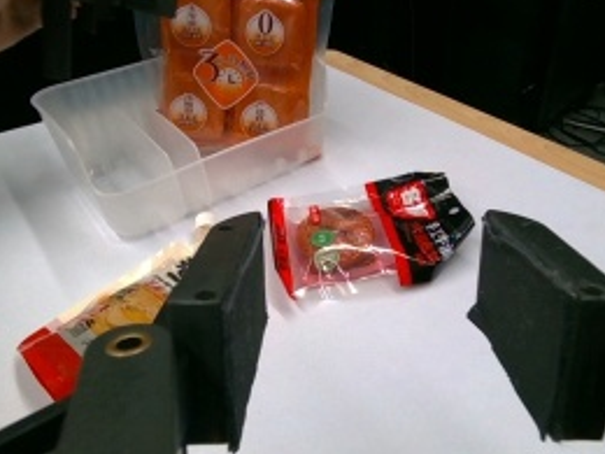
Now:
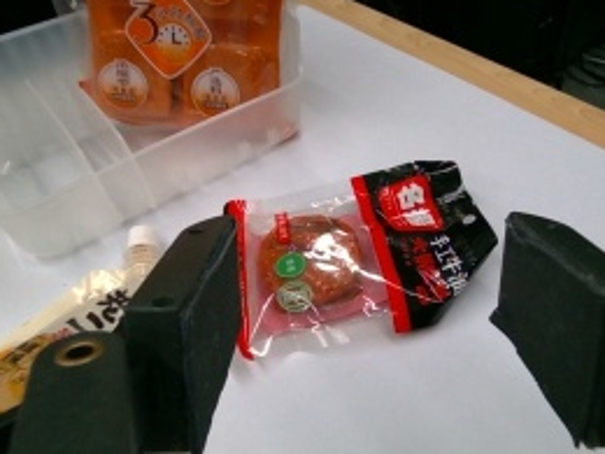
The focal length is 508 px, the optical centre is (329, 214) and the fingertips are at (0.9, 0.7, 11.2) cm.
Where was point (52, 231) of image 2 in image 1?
[136, 216]
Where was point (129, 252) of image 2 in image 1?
[196, 231]
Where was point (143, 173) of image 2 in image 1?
[206, 174]
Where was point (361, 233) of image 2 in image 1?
[374, 219]
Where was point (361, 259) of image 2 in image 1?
[375, 236]
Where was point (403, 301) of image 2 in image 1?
[406, 264]
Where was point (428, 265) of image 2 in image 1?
[424, 240]
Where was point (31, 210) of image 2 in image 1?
[123, 197]
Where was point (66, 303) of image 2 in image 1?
[149, 266]
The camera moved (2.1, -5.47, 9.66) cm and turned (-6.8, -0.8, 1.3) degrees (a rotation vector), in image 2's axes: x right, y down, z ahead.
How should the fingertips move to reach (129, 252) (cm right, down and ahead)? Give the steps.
Same point in image 1: (196, 231)
Lens distortion: small
Corrected for the turn = (196, 231) rotated by (6.8, 0.8, -1.3) degrees = (203, 174)
Disparity in y = 174 - 252 = -78 px
Pixels from centre = 174 - 214 = -40 px
Depth = (focal length * move down - pixels from centre * move ahead) / disparity = (508 * (-5.47) - (-40) * 9.66) / (-78) = (-2778.76 - (-386.4)) / (-78) = -2392.36 / (-78) = 30.7 cm
Right of the camera = (x - centre x) * depth / focal length = (129 - 329) * 30.7 / 508 = -12.1 cm
Down from the camera = (y - centre y) * depth / focal length = (252 - 214) * 30.7 / 508 = 2.3 cm
Offset = (right, down, depth) - fingertips = (-12.1, 2.3, 30.7) - (0.9, 0.7, 11.2) = (-13.0, 1.6, 19.5) cm
Between the fingers? no
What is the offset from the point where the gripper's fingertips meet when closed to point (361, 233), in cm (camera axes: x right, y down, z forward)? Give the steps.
Same point in image 1: (374, 219)
Lens distortion: small
Corrected for the turn = (374, 219) rotated by (6.8, 0.8, -1.3) degrees = (381, 157)
Disparity in y = 157 - 233 = -76 px
Pixels from centre = 157 - 214 = -57 px
Depth = (focal length * move down - pixels from centre * move ahead) / disparity = (508 * (-5.47) - (-57) * 9.66) / (-76) = (-2778.76 - (-550.62)) / (-76) = -2228.14 / (-76) = 29.3 cm
Right of the camera = (x - centre x) * depth / focal length = (361 - 329) * 29.3 / 508 = 1.8 cm
Down from the camera = (y - centre y) * depth / focal length = (233 - 214) * 29.3 / 508 = 1.1 cm
Offset = (right, down, depth) - fingertips = (1.8, 1.1, 29.3) - (0.9, 0.7, 11.2) = (0.9, 0.4, 18.1) cm
Between the fingers? no
